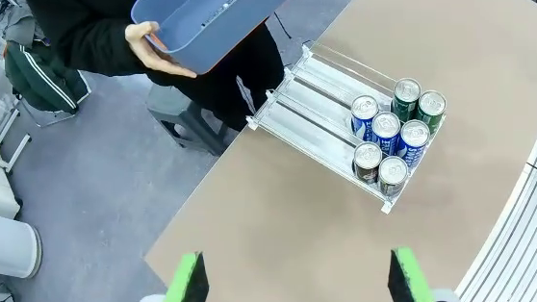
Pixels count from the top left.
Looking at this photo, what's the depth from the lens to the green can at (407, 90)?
0.619 meters
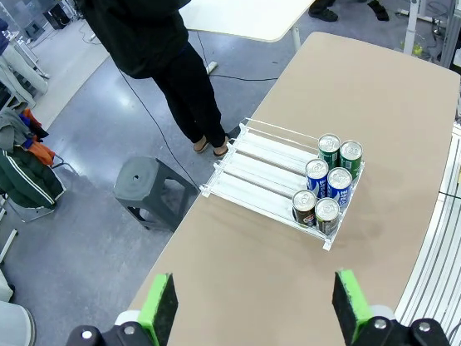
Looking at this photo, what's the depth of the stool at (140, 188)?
1.479 meters
